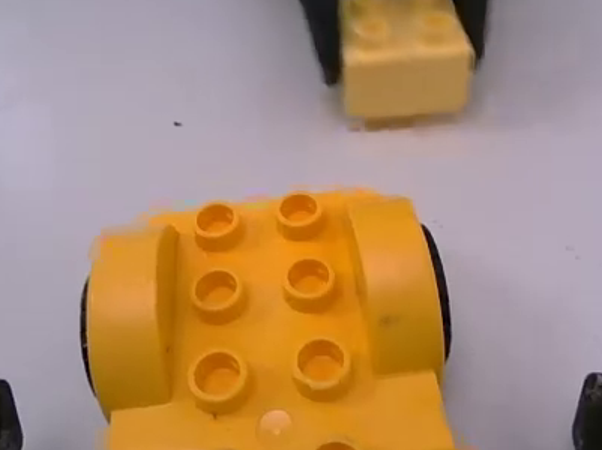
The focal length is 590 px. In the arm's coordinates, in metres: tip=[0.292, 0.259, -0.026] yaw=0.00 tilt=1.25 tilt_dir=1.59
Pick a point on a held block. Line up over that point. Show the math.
Held block: at (407, 60)
Going straight down, the gripper lands at: (298, 410)
Error right in the picture ≈ 0.029 m
Error up in the picture ≈ 0.087 m
Picture right, in the arm's axes = (cos(yaw), sin(yaw)) = (cos(0.00), sin(0.00)) = (1.000, 0.000)
Picture up, in the arm's axes = (-sin(yaw), cos(yaw)) = (0.000, 1.000)
Move = error right × picture right + error up × picture up = 0.029 × (1.000, 0.000) + 0.087 × (0.000, 1.000) = (0.029, 0.087) m
New position = tip + move = (0.292, 0.259) + (0.029, 0.087) = (0.321, 0.346) m
Distance to move = √(0.029² + 0.087²) = 0.092 m
Already lined up (within 0.02 m)? 0.092 ≥ 0.02, so no
